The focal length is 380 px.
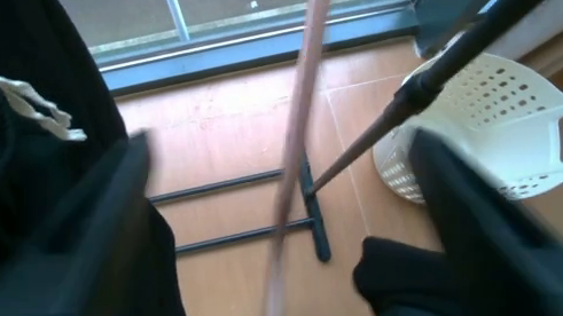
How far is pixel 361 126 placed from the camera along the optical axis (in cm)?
104.1

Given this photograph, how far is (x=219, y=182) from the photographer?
1.000 meters

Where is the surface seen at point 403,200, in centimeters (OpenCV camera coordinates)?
(32.3, 11.5, 101.9)

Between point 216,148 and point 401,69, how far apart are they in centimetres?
58.4

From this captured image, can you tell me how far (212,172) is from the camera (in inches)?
39.51

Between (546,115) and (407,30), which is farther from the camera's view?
(407,30)

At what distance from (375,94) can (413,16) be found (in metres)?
0.283

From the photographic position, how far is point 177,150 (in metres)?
1.008

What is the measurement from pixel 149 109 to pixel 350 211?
621 millimetres

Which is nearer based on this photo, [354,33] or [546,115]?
[546,115]

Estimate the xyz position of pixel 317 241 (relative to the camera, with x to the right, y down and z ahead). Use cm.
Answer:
(9.2, 21.9, 99.2)

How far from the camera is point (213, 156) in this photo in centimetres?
100.8

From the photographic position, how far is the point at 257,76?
3.404 ft

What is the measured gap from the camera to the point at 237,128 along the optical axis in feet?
3.334

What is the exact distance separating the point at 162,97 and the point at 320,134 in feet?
1.491

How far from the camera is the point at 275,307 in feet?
3.248

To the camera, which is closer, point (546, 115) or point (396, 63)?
point (546, 115)

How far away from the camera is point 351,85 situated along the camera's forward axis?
105.9cm

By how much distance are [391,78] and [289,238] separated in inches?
21.32

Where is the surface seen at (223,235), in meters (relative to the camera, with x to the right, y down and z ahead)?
(-0.158, 0.208, 0.995)

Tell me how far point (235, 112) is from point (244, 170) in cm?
16.0
